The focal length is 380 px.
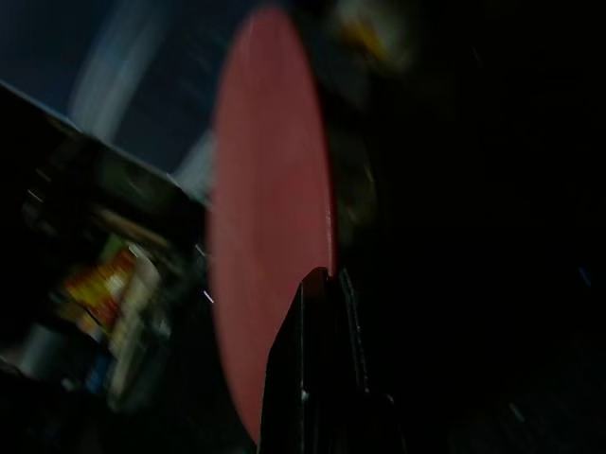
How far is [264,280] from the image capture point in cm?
17.6

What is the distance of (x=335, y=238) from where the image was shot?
104mm

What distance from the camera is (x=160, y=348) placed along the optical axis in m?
0.548

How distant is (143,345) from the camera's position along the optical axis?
59.5 cm

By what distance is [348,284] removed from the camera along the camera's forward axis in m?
0.090

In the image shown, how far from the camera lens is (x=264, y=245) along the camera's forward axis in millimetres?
182

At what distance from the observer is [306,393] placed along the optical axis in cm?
6.8

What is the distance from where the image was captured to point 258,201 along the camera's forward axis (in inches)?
7.73

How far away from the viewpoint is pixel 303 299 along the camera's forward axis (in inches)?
3.44
